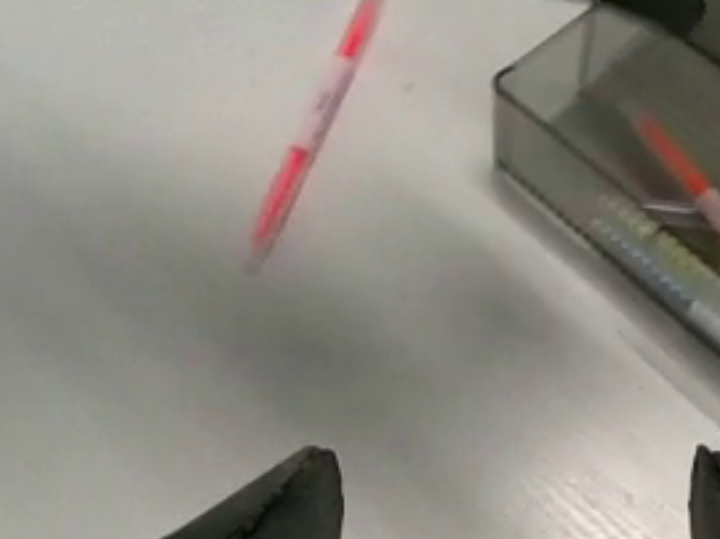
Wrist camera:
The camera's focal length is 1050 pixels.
distance from camera to the point at (222, 449)? Use a full sentence.
The point at (222, 449) lies at roughly 15.4 in from the camera.
From where this photo was taken, how far away is the point at (289, 500)? Use a full sentence.
In camera coordinates, the point at (289, 500) has a depth of 4.8 in.
does the point at (30, 20) sit further than 40 in away from the lens
No.
What's the depth of the point at (532, 529) in this frame? Use a full sentence.
The distance from the camera to the point at (532, 529) is 14.3 in.
Which has the lower depth value, the point at (292, 492) or the point at (177, 444)? Use a full sentence.
Out of the point at (292, 492) and the point at (177, 444), closest to the camera is the point at (292, 492).
Taking 20 in as the threshold, is the point at (526, 302) beyond it from the camera?
No.
Determine the distance from the point at (289, 500) to the point at (222, 449). Use a full sentence.
A straight line from the point at (289, 500) to the point at (222, 449) would be 10.8 in long.
Straight-line distance, the point at (526, 302) to the point at (532, 529)? Use a full sentence.
The point at (532, 529) lies at a distance from the point at (526, 302) of about 3.6 in.
